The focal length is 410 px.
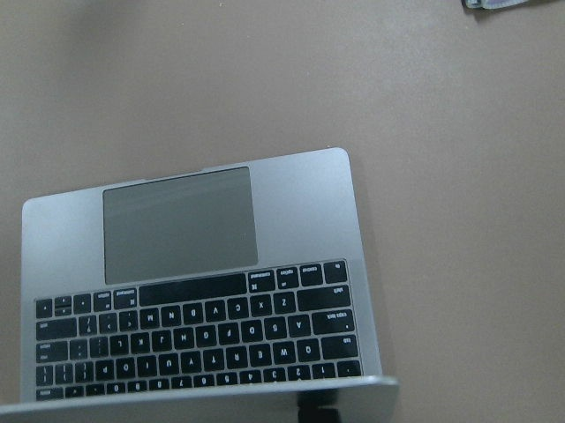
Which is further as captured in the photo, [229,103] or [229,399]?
[229,103]

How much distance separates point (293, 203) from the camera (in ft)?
1.112

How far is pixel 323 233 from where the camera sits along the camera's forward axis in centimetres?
33.1

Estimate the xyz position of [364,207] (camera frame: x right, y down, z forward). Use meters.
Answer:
(0.066, -0.002, 0.335)

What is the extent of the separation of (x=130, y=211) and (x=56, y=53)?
0.635ft

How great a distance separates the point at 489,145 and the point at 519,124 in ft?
0.095

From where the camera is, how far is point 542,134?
321 millimetres

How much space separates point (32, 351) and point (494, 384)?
379mm

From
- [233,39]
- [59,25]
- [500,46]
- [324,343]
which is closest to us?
[324,343]

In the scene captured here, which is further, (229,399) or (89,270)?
(89,270)

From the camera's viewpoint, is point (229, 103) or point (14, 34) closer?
point (229, 103)

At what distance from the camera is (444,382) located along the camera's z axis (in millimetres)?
303

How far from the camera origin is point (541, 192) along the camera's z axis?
31.4 cm

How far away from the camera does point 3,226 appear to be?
0.390 m

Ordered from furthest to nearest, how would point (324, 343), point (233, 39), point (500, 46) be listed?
point (233, 39)
point (500, 46)
point (324, 343)

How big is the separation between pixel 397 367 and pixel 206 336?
0.498ft

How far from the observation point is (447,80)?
0.341m

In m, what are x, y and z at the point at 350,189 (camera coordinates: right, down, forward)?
(0.054, -0.017, 0.334)

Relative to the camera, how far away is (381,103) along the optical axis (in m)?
0.347

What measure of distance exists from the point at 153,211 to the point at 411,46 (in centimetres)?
26.6

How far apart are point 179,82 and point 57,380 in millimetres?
284

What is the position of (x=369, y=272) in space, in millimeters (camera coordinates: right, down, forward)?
(68, 50, 326)

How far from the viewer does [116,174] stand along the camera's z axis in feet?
1.242
